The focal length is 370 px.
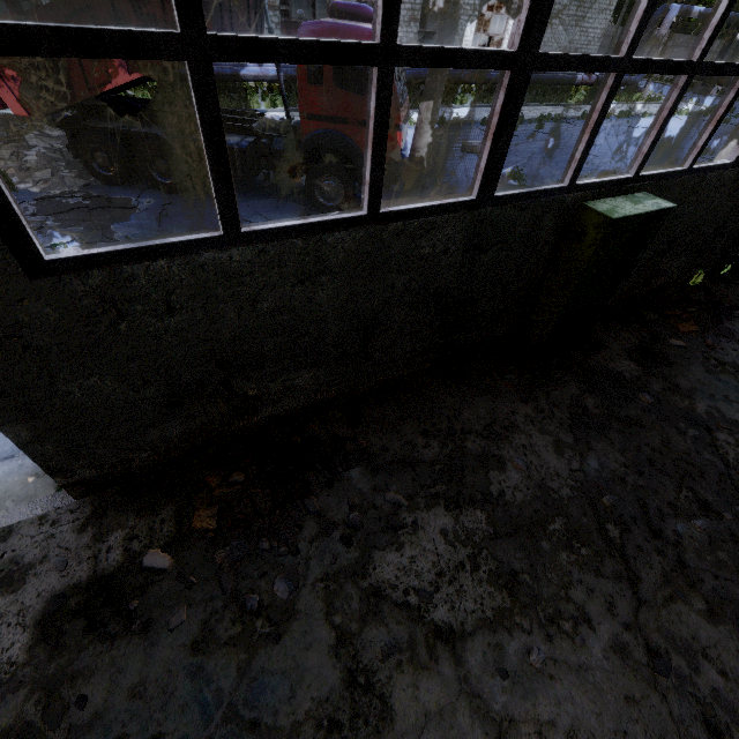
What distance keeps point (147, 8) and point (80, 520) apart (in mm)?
9224

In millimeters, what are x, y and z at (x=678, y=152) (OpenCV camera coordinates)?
(14903, -10446, 17828)

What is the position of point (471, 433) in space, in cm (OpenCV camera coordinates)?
(141, 89, 511)

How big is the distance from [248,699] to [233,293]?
3.41m

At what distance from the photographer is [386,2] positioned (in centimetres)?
244

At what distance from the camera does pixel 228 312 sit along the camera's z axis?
338 centimetres

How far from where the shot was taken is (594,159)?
15.8 meters

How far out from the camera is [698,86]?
34375 mm

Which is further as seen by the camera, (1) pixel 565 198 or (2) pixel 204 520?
(1) pixel 565 198

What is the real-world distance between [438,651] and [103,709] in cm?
278

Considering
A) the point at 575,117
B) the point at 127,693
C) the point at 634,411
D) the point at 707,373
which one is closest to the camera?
the point at 127,693

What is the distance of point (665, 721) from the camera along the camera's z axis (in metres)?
3.16

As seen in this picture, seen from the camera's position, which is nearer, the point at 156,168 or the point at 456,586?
the point at 456,586

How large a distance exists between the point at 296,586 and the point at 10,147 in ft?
43.7

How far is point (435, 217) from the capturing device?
378 cm

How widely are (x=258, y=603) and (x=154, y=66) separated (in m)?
10.2

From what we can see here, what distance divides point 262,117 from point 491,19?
2874 centimetres

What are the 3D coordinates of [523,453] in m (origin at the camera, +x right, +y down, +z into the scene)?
(2.07, 1.12, 4.95)

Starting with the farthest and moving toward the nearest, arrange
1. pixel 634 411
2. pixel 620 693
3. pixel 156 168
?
pixel 156 168 > pixel 634 411 > pixel 620 693

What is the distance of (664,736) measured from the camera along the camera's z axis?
3096 millimetres

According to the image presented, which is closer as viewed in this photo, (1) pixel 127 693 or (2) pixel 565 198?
(1) pixel 127 693

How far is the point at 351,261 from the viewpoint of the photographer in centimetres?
365

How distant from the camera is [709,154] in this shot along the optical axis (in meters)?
17.9
